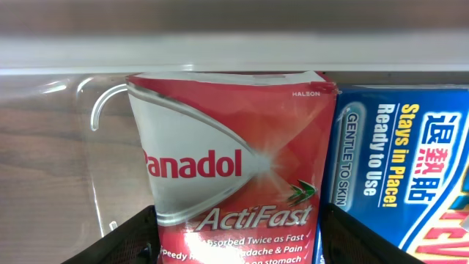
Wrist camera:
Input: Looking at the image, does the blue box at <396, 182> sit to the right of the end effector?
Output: Yes
